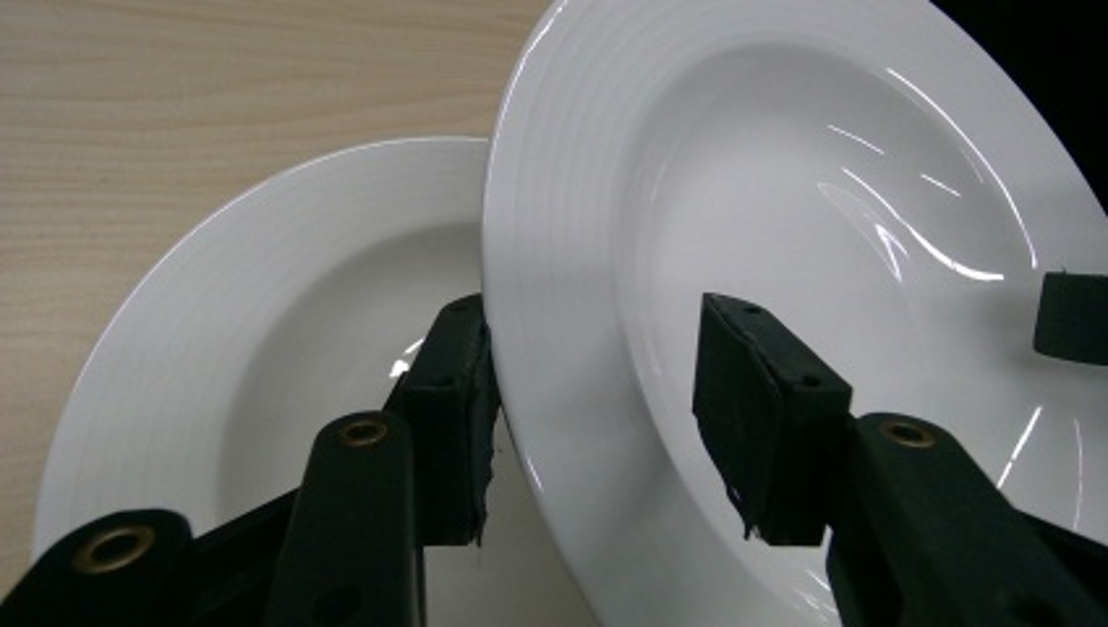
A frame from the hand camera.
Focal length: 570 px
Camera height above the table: 187 mm
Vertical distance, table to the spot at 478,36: 0 mm
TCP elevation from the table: 93 mm
